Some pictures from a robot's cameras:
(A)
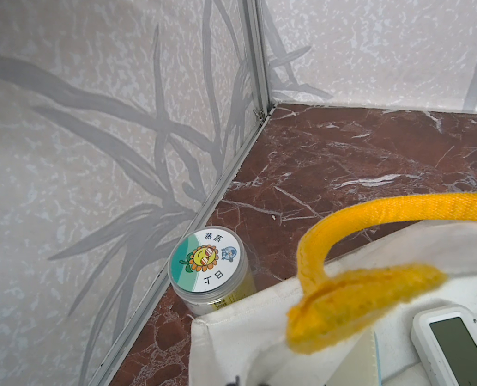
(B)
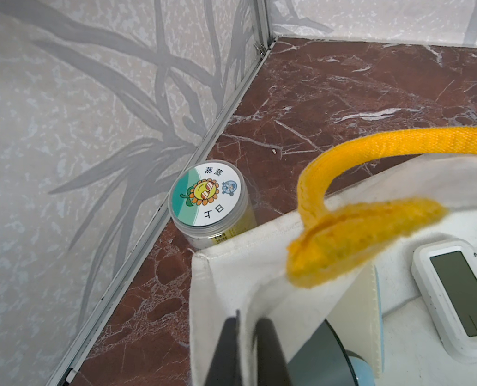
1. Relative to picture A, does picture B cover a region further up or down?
Down
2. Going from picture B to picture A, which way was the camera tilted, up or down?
Up
